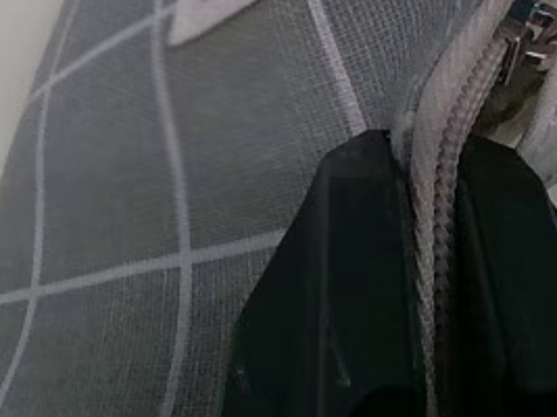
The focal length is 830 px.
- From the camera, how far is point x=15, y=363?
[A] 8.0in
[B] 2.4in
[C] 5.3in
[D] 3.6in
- C
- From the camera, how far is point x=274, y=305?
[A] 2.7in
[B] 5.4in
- A
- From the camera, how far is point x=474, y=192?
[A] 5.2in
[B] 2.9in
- B
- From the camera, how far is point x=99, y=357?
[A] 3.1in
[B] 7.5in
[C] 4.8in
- C
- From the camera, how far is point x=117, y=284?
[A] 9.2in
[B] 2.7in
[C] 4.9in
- C
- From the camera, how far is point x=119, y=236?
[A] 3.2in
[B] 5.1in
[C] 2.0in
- B
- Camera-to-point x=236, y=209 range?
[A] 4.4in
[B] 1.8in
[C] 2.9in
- A
